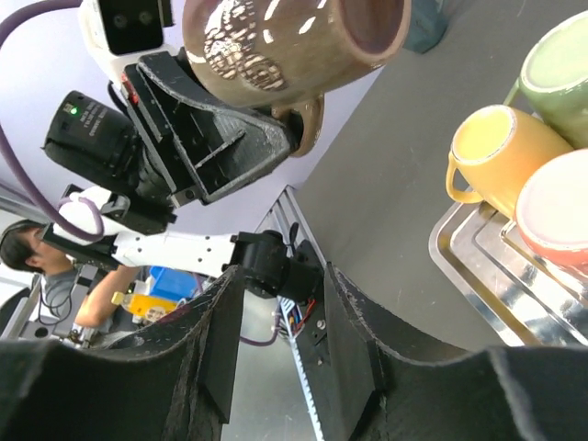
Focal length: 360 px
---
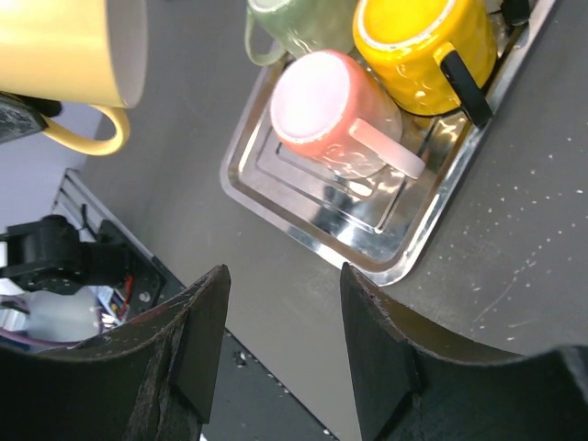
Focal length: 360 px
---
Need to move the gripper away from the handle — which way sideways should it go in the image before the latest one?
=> Left
